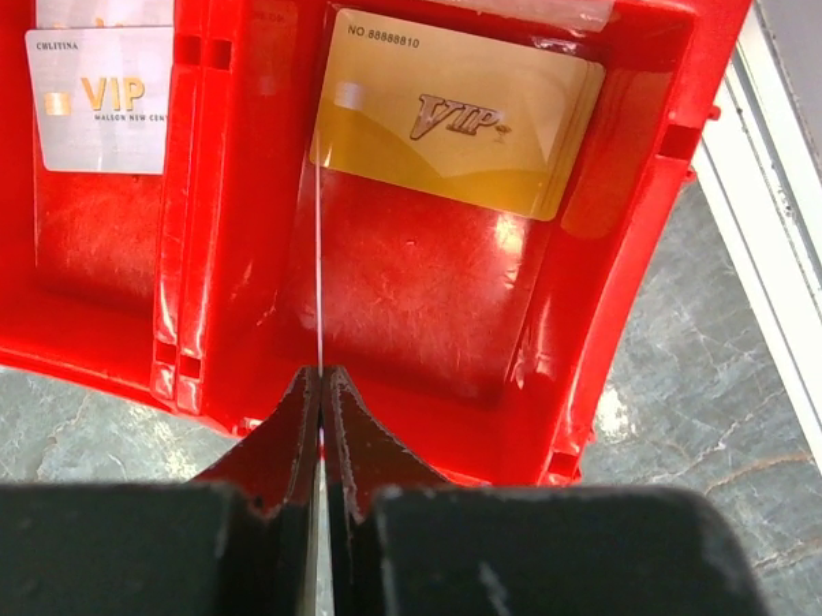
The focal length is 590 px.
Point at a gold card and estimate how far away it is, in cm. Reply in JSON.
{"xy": [452, 108], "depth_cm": 20.3}
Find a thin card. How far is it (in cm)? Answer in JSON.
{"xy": [98, 68], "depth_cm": 22.7}
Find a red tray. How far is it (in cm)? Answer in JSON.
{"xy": [123, 283], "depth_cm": 26.1}
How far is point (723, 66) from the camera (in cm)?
12.6
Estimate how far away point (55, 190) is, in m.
0.254
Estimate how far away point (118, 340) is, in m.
0.254
